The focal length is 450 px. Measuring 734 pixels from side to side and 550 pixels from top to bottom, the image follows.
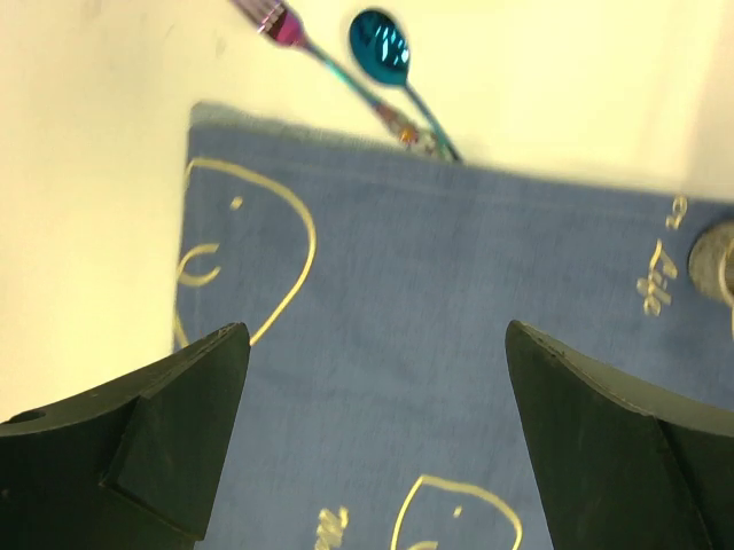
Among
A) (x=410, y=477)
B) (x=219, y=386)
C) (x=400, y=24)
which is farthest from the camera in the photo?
(x=410, y=477)

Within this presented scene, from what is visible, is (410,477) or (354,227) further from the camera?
(410,477)

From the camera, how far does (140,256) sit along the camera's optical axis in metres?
0.347

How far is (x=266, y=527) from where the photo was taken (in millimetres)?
388

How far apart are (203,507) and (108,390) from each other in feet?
0.140

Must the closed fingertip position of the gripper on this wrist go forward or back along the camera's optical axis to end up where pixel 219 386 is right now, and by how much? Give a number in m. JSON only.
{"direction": "back", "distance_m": 0.026}

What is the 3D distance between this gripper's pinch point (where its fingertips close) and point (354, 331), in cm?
21.6

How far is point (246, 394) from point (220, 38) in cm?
27.5

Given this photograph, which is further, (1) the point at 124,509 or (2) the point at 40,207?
(2) the point at 40,207

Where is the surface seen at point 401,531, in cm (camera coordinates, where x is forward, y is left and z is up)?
(39.5, -2.6, -22.7)

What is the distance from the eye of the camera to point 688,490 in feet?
0.202

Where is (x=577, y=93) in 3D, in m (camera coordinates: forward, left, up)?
(0.343, -0.158, 0.141)

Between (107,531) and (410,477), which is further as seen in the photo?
(410,477)

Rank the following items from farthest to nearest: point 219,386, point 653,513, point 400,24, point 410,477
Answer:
point 410,477
point 400,24
point 219,386
point 653,513

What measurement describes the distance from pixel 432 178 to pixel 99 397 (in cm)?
29.5

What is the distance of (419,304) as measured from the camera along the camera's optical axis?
36.3 cm

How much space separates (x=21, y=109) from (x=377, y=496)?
416mm

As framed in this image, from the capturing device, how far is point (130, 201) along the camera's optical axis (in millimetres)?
341

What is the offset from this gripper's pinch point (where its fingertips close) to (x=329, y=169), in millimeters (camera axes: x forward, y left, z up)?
(192, 34, 100)

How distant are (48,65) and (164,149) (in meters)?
0.099

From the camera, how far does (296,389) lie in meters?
0.368

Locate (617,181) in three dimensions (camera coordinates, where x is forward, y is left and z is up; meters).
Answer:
(0.355, -0.196, 0.075)

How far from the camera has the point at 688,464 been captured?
6.1 centimetres

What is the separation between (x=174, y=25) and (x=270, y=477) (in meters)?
0.363

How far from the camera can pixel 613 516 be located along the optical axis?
8.2 centimetres

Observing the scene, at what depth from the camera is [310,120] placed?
338 millimetres

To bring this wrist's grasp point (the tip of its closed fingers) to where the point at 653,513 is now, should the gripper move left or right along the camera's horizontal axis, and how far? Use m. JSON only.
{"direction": "right", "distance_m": 0.044}
